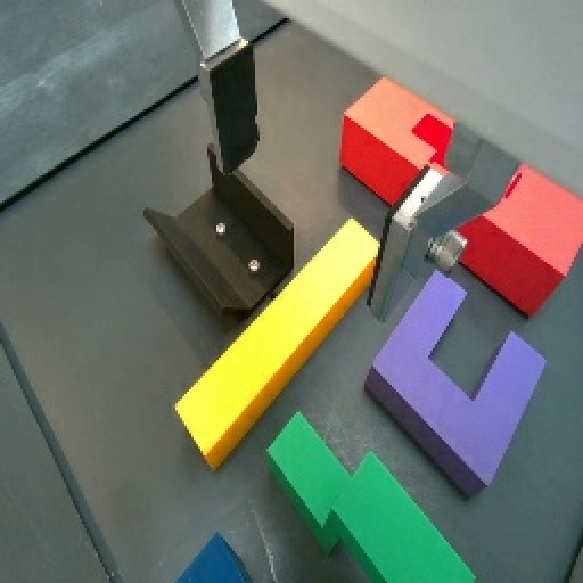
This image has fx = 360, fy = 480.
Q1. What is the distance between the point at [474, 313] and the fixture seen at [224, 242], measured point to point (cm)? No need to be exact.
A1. 25 cm

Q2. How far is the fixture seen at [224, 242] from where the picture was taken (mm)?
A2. 360 mm

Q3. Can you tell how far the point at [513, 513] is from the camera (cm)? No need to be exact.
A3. 26 cm

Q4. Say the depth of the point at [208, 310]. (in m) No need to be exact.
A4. 0.33 m

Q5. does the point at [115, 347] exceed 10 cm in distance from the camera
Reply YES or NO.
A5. YES

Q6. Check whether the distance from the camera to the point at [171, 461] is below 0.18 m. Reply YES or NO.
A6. NO

